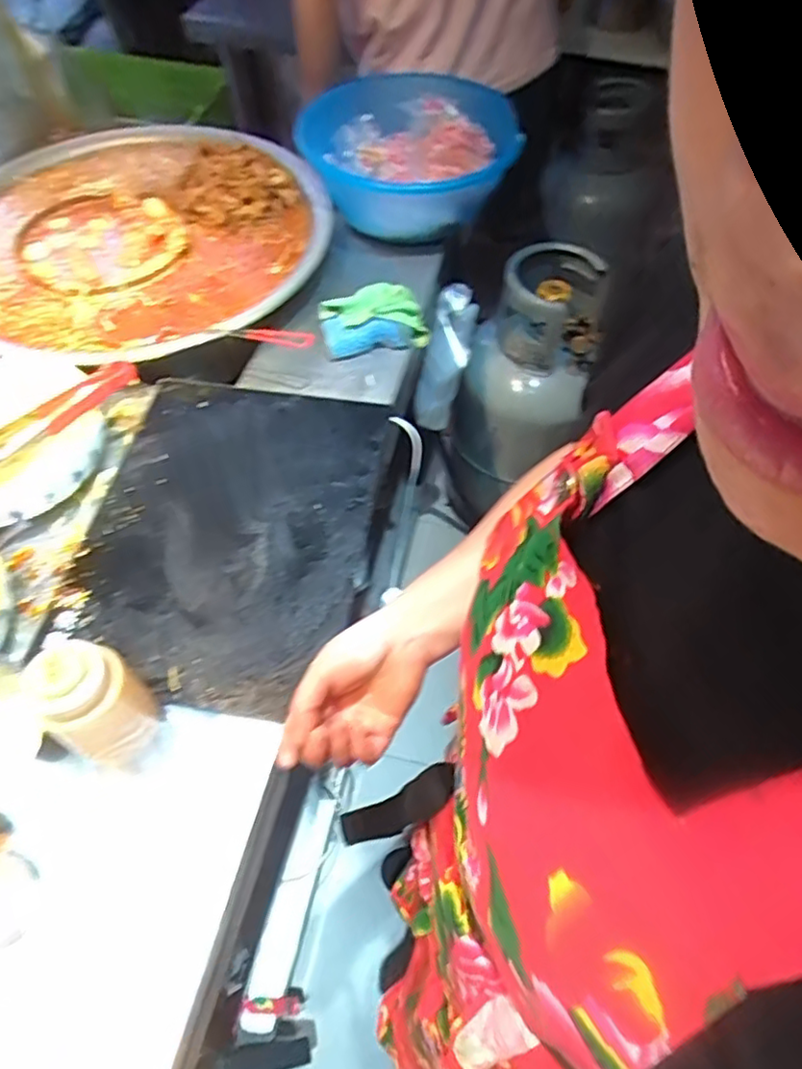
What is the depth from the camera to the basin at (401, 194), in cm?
106.2
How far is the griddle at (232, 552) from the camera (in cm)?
69.1
